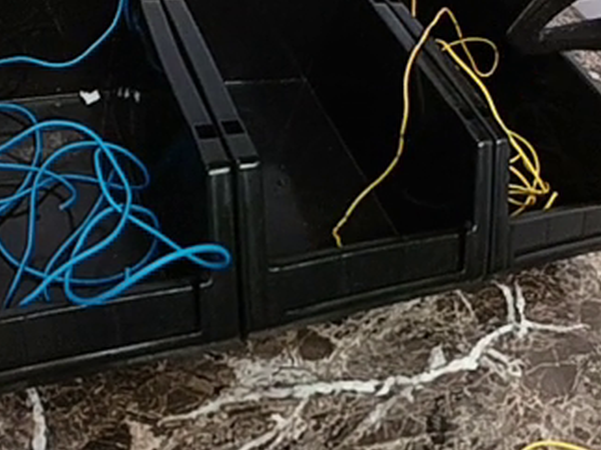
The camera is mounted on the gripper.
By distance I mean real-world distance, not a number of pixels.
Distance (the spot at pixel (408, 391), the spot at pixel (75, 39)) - 0.227 meters
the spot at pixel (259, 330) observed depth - 0.235 meters
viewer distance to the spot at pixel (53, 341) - 0.198 meters
